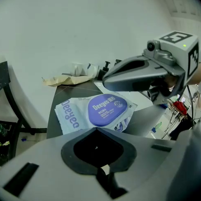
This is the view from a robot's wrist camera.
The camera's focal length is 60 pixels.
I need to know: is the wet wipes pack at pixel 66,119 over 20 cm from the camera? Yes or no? no
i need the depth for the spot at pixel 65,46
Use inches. 10.3 in
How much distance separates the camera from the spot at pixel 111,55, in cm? 42.4 cm
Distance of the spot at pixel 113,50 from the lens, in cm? 40.4 cm
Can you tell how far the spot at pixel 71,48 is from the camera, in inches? 11.3 in
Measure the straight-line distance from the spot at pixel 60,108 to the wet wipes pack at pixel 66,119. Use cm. 2.4 cm
